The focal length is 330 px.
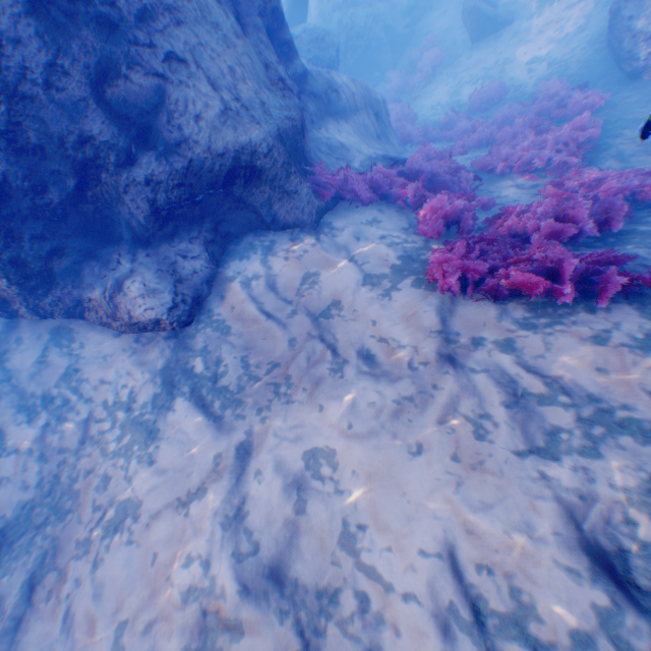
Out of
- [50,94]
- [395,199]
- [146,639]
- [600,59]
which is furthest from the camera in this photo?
[600,59]

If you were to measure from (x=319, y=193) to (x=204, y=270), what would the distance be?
8.76 feet

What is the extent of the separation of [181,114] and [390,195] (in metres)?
4.09

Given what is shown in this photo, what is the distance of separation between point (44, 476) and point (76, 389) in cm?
131

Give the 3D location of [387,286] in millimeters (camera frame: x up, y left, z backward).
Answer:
(584, -917, -4852)

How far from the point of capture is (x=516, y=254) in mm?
4262

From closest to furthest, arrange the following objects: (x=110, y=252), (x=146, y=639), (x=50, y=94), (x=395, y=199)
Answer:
(x=146, y=639) < (x=50, y=94) < (x=110, y=252) < (x=395, y=199)

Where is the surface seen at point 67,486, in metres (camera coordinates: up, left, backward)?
(-2.21, 3.53, -4.45)

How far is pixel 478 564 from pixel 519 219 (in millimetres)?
4692

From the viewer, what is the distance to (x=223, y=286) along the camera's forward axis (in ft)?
19.4

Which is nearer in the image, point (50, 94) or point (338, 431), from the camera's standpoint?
point (338, 431)

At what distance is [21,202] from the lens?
4809 millimetres

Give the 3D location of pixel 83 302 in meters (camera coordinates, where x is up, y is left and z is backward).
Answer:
(0.40, 4.24, -5.71)

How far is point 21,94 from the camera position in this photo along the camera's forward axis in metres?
4.20

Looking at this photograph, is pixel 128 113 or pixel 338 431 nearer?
pixel 338 431

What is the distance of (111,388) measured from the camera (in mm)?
5285

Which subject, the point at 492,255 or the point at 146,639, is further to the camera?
the point at 492,255

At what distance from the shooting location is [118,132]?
4918mm

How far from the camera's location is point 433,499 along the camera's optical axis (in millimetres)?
2873

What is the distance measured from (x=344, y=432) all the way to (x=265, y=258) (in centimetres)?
367

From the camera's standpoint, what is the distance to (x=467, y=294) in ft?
13.6

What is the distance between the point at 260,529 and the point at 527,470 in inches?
99.7

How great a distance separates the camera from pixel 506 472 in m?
2.82
